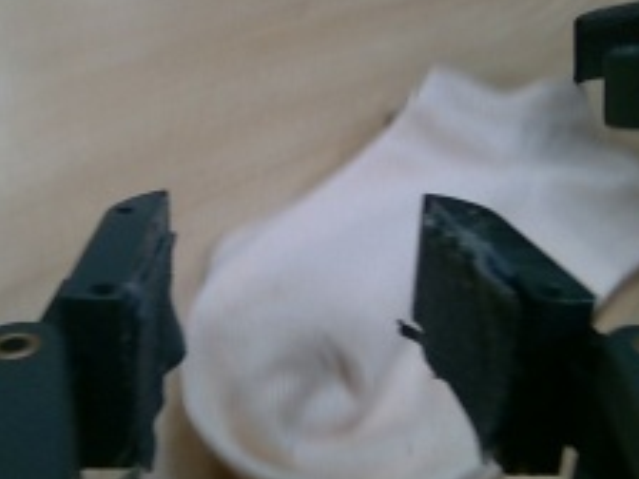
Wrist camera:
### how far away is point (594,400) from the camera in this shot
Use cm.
~7.1 centimeters

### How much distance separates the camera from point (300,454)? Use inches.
~4.2 inches

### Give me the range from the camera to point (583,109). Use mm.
~230 millimeters

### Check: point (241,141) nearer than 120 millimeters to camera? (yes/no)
no

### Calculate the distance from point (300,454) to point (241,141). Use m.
~0.113 meters

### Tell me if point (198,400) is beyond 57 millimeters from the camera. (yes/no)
yes

